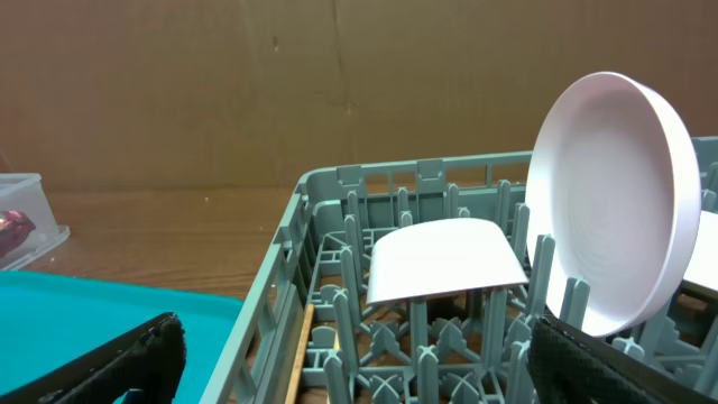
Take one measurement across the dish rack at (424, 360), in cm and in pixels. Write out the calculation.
Real size ≈ 22.9 cm
Opposite edges: (255, 279), (548, 277)
Apparent size = √((548 - 255)² + (279 - 277)²) = 293 px
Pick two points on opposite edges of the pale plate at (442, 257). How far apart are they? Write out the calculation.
Real size ≈ 9.8 cm
Opposite edges: (370, 267), (510, 248)
Apparent size = √((510 - 370)² + (267 - 248)²) = 141 px
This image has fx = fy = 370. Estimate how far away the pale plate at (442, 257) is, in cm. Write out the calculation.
Distance = focal length × real size / apparent size = 370 × 9.8 / 141 = 25.7 cm
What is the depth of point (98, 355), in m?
0.069
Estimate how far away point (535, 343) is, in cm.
9.2
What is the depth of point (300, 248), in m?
0.355
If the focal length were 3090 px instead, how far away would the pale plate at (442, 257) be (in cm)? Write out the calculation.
Distance = focal length × real size / apparent size = 3090 × 9.8 / 141 = 214.8 cm
